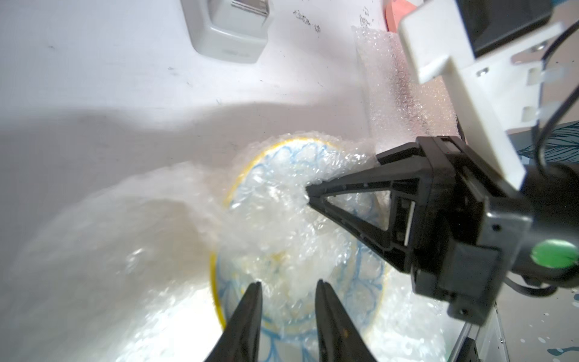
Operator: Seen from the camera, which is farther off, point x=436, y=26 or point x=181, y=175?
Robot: Point x=181, y=175
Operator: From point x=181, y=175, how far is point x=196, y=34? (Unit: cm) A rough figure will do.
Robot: Approx. 9 cm
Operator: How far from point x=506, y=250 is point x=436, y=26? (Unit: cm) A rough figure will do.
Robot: Approx. 9 cm
